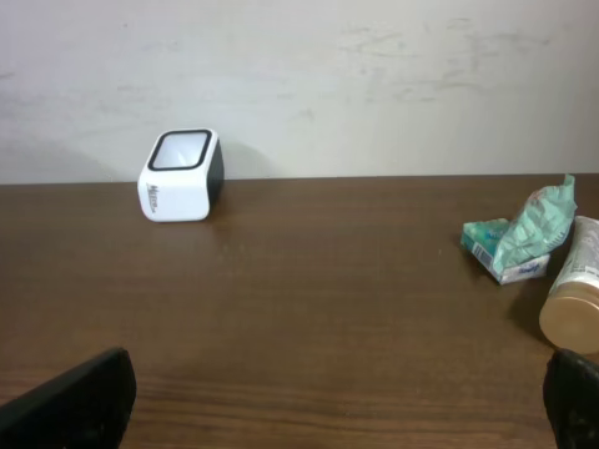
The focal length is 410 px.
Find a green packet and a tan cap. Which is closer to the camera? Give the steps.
Green packet: pixel (509, 245), depth ≈ 36.2 cm
Tan cap: pixel (579, 312), depth ≈ 29.4 cm
Comparison: 29.4 < 36.2
Answer: tan cap
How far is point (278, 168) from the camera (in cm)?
63.9
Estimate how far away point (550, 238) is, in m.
0.34
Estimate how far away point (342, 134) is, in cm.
60.4
